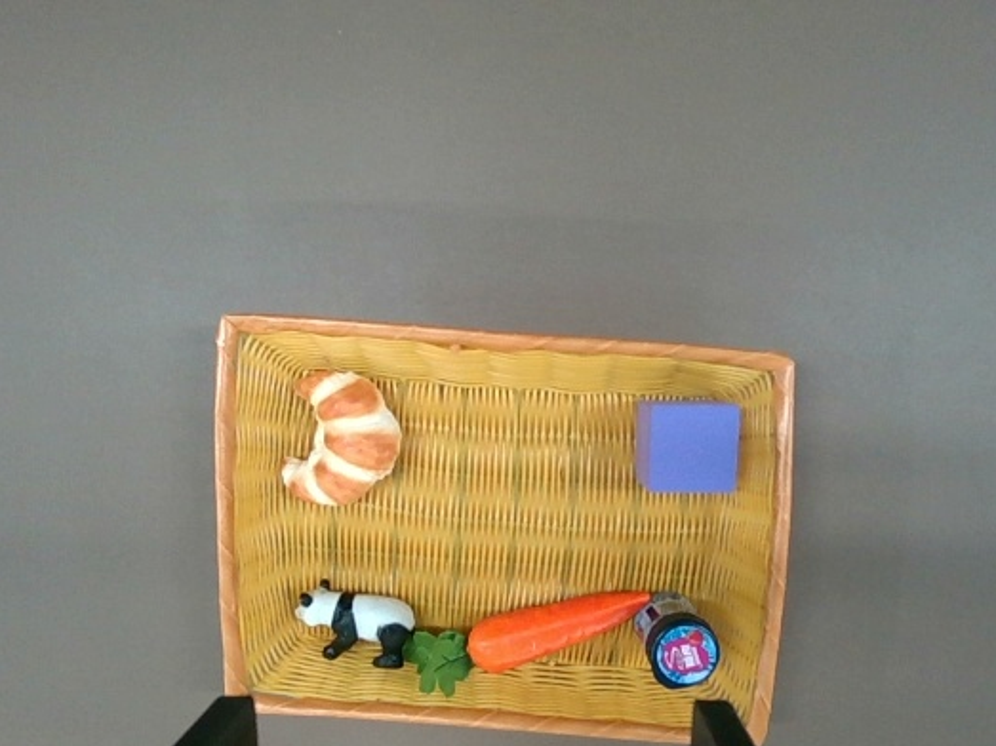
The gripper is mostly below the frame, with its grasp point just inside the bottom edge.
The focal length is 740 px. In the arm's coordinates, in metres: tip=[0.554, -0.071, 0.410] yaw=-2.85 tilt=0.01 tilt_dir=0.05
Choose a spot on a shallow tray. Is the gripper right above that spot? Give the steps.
Shallow tray: pixel (498, 343)
Where the gripper would land: (510, 499)
Offset right in the image ≈ -0.005 m
Offset up in the image ≈ 0.115 m
Image right, in the arm's axes = (cos(yaw), sin(yaw)) = (cos(-2.85), sin(-2.85)) = (-0.958, -0.287)
Image up, in the arm's axes = (-sin(yaw), cos(yaw)) = (0.287, -0.958)
Move = offset right · image right + offset up · image up = -0.005 · (-0.958, -0.287) + 0.115 · (0.287, -0.958) = (0.038, -0.109) m
Goal = tip + move = (0.554, -0.071) + (0.038, -0.109) = (0.592, -0.180) m
Length of the move = √(0.038² + (-0.109)²) = 0.115 m
Lined up (within 0.02 m)? 0.115 ≥ 0.02, so no
